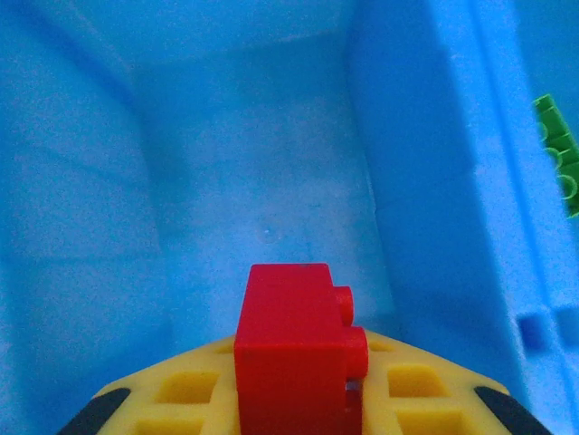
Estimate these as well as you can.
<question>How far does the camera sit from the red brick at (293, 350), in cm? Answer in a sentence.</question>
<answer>Relative to the camera, the red brick at (293, 350) sits at a depth of 6.0 cm.</answer>
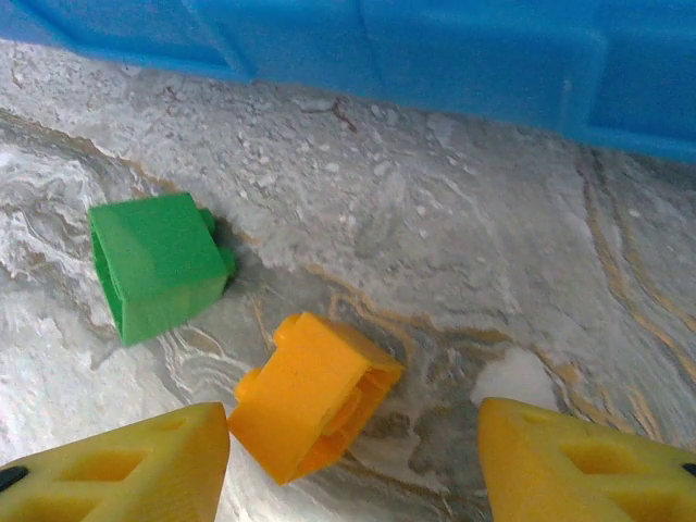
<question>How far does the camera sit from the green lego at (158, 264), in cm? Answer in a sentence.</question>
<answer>Relative to the camera, the green lego at (158, 264) sits at a depth of 11.5 cm.</answer>
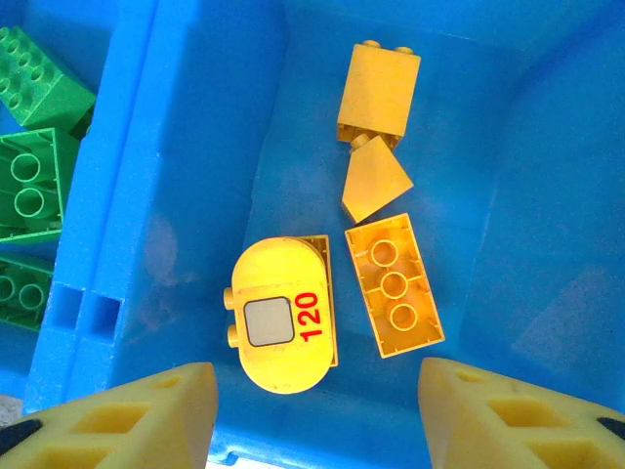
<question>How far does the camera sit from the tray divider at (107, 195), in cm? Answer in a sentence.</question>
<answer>Relative to the camera, the tray divider at (107, 195) sits at a depth of 10.1 cm.</answer>
